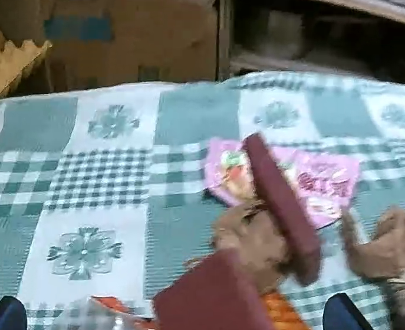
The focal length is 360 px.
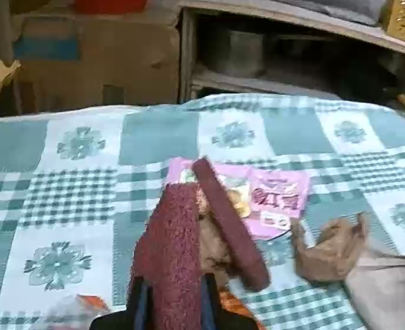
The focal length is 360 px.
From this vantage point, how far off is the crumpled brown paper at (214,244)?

around 213 mm

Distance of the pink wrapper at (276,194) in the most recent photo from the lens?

around 303 mm

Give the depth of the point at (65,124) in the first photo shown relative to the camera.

around 329 mm

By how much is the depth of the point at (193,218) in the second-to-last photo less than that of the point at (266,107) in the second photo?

181 mm

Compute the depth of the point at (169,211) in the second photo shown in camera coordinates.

around 130 mm

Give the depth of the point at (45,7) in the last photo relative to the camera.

around 732 mm

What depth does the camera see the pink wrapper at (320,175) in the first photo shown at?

around 274 mm

